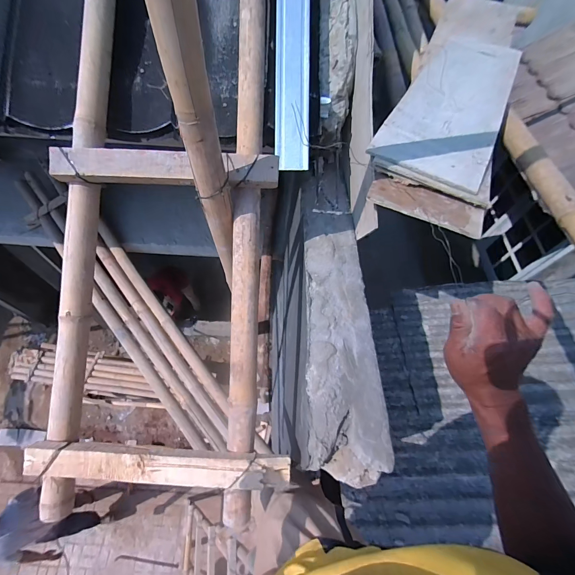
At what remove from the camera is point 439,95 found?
80.2 cm

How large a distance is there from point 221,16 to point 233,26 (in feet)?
0.113

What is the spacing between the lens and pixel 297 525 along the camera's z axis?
0.548 m

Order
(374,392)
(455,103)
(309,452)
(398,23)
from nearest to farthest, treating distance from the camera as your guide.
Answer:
(309,452) → (374,392) → (455,103) → (398,23)

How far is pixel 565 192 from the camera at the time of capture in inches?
29.64

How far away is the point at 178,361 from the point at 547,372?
58.31 inches

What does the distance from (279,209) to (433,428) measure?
114.5cm

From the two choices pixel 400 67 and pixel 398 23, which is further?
pixel 398 23

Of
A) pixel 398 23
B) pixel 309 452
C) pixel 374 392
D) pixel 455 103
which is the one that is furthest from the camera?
pixel 398 23

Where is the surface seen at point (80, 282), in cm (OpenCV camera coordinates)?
(-43.8, -1.0, 61.5)

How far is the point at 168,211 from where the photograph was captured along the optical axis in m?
1.485

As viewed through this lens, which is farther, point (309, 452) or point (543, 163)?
point (543, 163)

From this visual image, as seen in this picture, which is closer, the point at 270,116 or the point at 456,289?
the point at 270,116

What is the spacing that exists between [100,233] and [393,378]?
1.480 meters

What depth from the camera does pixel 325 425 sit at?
1.926ft

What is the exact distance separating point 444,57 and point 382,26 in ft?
1.165

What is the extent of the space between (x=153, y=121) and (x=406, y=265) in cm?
115.1

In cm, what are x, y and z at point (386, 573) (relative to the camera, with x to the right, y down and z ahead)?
(8.6, 25.4, 26.1)

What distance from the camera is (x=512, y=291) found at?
135.0 cm

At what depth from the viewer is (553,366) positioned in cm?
118.4

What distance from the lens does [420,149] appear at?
692 millimetres

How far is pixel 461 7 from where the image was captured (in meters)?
1.129

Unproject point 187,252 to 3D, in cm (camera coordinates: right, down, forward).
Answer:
(-51.3, -17.3, 150.7)
